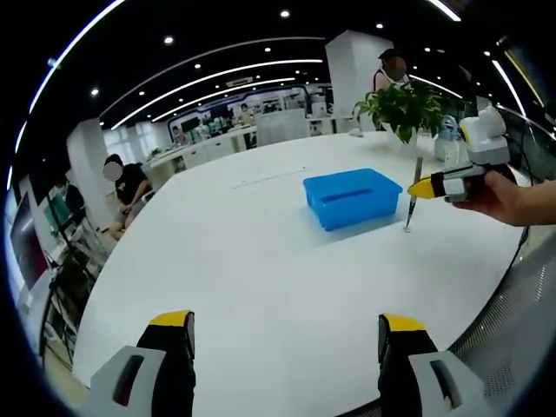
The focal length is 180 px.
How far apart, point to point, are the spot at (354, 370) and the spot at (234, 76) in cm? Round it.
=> 551 centimetres.
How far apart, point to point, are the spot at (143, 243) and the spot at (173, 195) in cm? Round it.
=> 30 centimetres.
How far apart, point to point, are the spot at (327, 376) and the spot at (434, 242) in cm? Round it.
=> 27 centimetres.
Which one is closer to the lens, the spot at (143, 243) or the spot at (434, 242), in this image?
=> The spot at (434, 242).
